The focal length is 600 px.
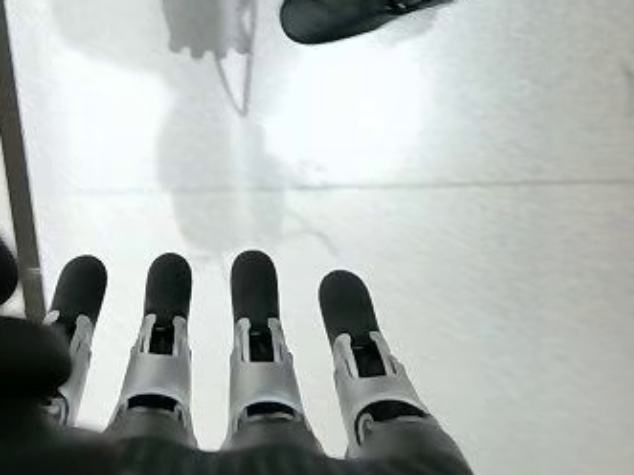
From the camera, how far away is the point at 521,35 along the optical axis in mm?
627

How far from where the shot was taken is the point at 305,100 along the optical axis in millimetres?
627

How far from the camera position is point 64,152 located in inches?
24.20

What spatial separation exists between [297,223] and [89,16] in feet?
1.03

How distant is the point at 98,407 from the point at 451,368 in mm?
395

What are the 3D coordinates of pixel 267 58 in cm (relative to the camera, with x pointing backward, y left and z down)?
(-60.8, 5.0, -18.4)

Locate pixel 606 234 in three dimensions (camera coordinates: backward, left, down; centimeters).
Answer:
(-69.8, -28.2, -0.9)

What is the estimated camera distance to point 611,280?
2.342 ft

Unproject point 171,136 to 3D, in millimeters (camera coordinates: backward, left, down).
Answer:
(-624, 155, -106)

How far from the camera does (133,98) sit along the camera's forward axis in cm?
60.6

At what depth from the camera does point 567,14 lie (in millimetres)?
624

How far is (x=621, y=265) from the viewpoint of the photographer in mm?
709

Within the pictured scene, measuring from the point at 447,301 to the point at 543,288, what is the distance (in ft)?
0.31

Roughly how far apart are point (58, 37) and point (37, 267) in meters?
0.26

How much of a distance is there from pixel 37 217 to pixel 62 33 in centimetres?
20.7

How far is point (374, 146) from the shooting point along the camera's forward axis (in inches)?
25.56

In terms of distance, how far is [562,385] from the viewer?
747 mm

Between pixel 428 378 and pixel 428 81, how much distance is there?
324mm
